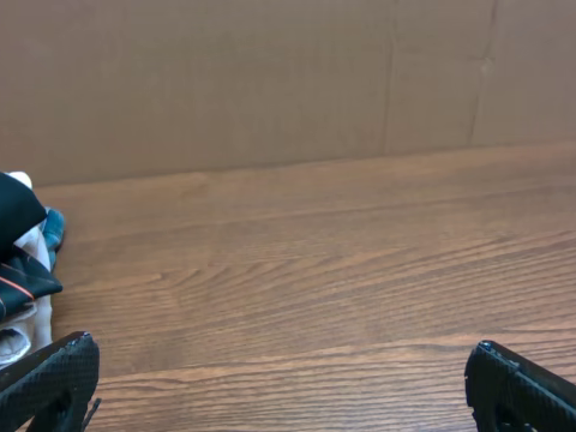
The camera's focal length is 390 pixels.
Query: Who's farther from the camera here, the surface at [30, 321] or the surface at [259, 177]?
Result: surface at [259, 177]
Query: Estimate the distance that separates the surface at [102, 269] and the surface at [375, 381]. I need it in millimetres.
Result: 294
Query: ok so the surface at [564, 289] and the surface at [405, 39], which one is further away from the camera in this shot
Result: surface at [405, 39]
